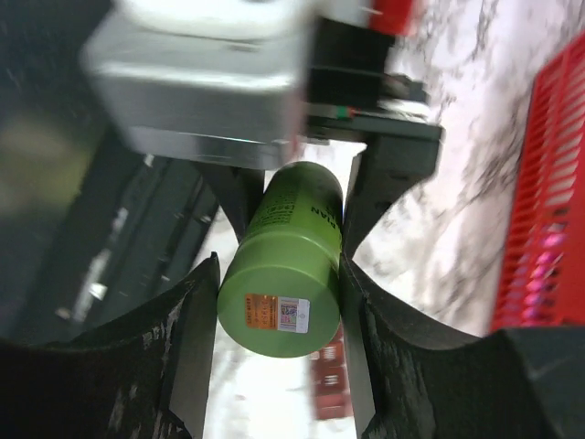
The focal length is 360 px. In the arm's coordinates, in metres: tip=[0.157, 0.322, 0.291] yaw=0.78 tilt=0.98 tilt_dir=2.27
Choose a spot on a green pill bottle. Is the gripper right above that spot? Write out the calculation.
Green pill bottle: at (279, 294)
Where the gripper would land: (280, 268)
Error right in the image ~ -0.001 m
Error up in the image ~ -0.010 m
Image right, in the arm's axes = (cos(yaw), sin(yaw)) = (cos(0.78), sin(0.78)) = (0.711, 0.703)
Image up, in the arm's axes = (-sin(yaw), cos(yaw)) = (-0.703, 0.711)
Move = error right * image right + error up * image up = -0.001 * (0.711, 0.703) + (-0.010) * (-0.703, 0.711) = (0.006, -0.008) m
New position = tip + move = (0.157, 0.322) + (0.006, -0.008) = (0.163, 0.314) m
Length of the move = sqrt(0.006**2 + (-0.008)**2) = 0.010 m
Lined up (within 0.02 m)? 0.010 < 0.02, so yes
